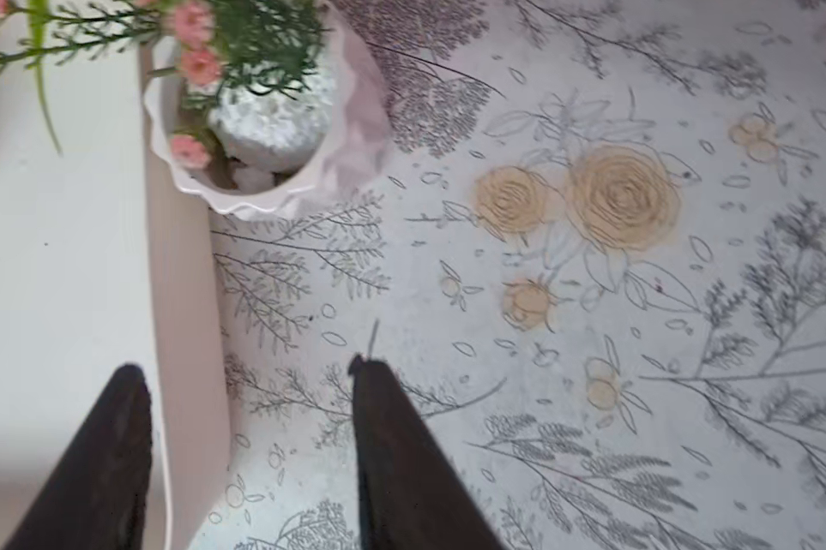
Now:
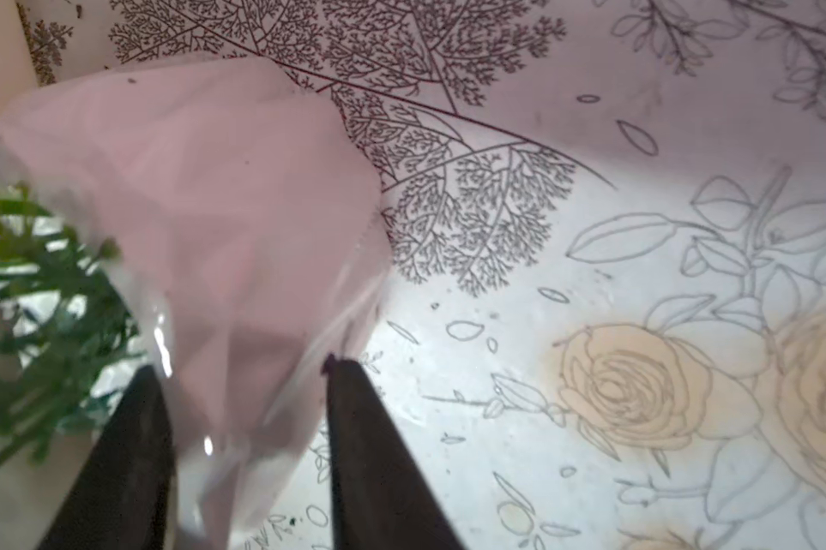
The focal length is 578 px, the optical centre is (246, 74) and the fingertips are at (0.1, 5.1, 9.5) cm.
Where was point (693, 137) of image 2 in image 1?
[540, 76]
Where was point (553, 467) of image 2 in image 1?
[471, 252]
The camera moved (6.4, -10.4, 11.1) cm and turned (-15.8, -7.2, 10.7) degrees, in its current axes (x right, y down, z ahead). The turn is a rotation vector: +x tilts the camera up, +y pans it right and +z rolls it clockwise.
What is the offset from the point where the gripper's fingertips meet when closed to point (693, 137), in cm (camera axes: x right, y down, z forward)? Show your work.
In image 1: (540, 76)
Lens distortion: small
Without the rotation = (540, 76) rotated by (15.8, 7.2, -10.7) degrees = (636, -164)
Disparity in y = -164 − 137 = -301 px
Pixels from centre = -164 − 74 = -238 px
Depth = (focal length × move down − pixels from centre × move ahead) / disparity = (578 × (-10.4) − (-238) × 11.1) / (-301) = (-6011.2 − (-2641.8)) / (-301) = -3369.4 / (-301) = 11.2 cm
Right of the camera = (x − centre x) × depth / focal length = (693 − 246) × 11.2 / 578 = 8.7 cm
Down from the camera = (y − centre y) × depth / focal length = (137 − 74) × 11.2 / 578 = 1.2 cm
Offset = (right, down, depth) − fingertips = (8.7, 1.2, 11.2) − (0.1, 5.1, 9.5) = (8.6, -3.9, 1.7) cm
If I closed now, would that point be between the fingertips? no
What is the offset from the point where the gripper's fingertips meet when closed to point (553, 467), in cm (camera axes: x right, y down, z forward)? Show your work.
In image 1: (471, 252)
Lens distortion: small
Without the rotation = (471, 252) rotated by (15.8, 7.2, -10.7) degrees = (565, 41)
Disparity in y = 41 − 467 = -426 px
Pixels from centre = 41 − 74 = -33 px
Depth = (focal length × move down − pixels from centre × move ahead) / disparity = (578 × (-10.4) − (-33) × 11.1) / (-426) = (-6011.2 − (-366.3)) / (-426) = -5644.9 / (-426) = 13.3 cm
Right of the camera ≈ 7.1 cm
Down from the camera ≈ 8.5 cm
Offset = (right, down, depth) − fingertips = (7.1, 8.5, 13.3) − (0.1, 5.1, 9.5) = (7.0, 3.4, 3.8) cm
If I closed now, would that point be between the fingertips? no
